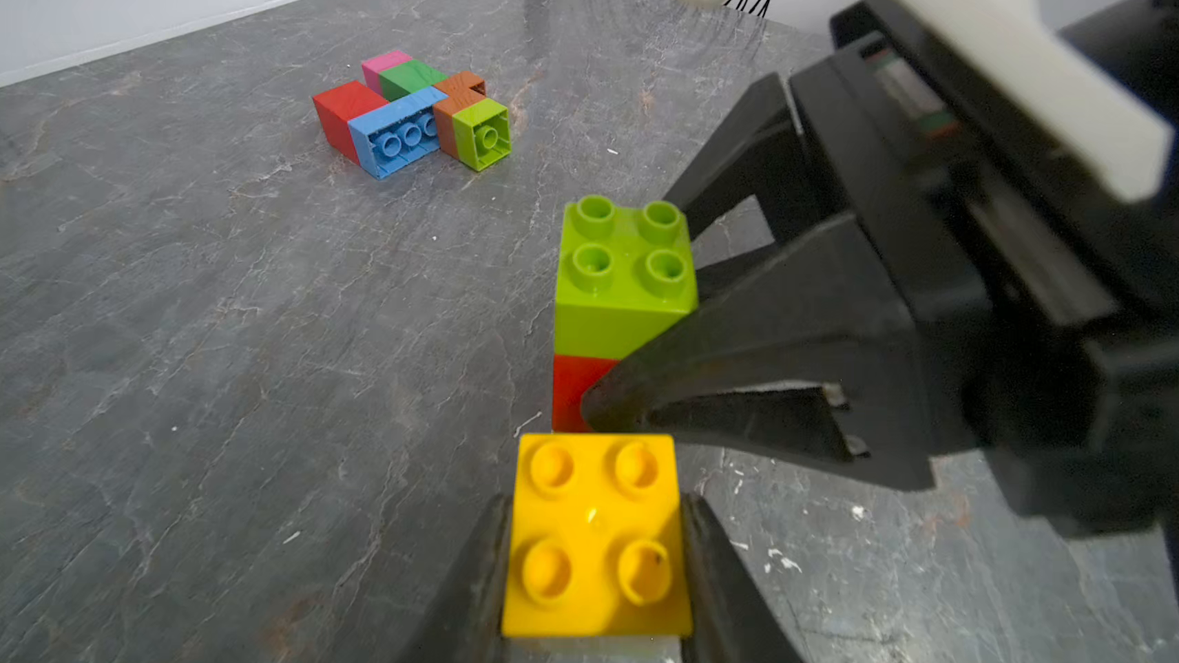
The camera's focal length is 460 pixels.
<question>Tell me how wide the yellow square brick at pixel (598, 580) is. Round it.</question>
<answer>Approximately 0.03 metres.</answer>
<question>What distance is there between the lime square brick at pixel (625, 281) and the pink brick at pixel (396, 58)? Round it.</question>
<answer>Approximately 0.32 metres.</answer>
<question>Which would the camera see as farther away: the lime square brick at pixel (625, 281) or the yellow square brick at pixel (598, 580)?</question>
<answer>The lime square brick.</answer>
